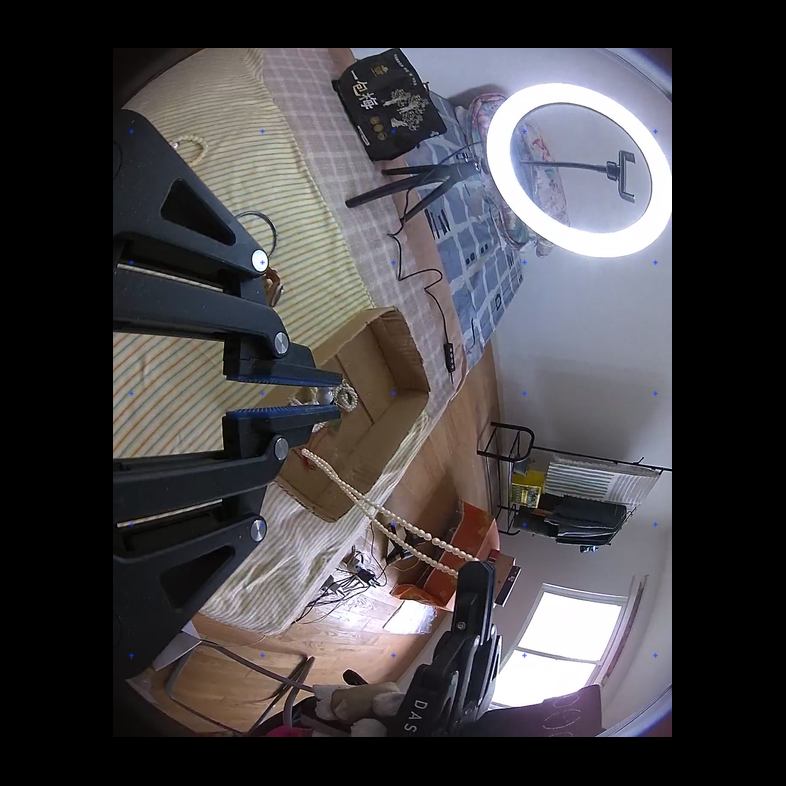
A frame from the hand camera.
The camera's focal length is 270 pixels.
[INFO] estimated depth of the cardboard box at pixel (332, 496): 34cm
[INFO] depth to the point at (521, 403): 198cm
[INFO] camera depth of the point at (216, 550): 5cm
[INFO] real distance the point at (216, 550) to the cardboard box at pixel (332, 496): 30cm
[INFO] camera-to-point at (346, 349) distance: 35cm
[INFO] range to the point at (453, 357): 61cm
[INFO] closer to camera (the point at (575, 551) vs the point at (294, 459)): the point at (294, 459)
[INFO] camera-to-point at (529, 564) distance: 233cm
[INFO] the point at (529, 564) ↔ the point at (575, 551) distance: 59cm
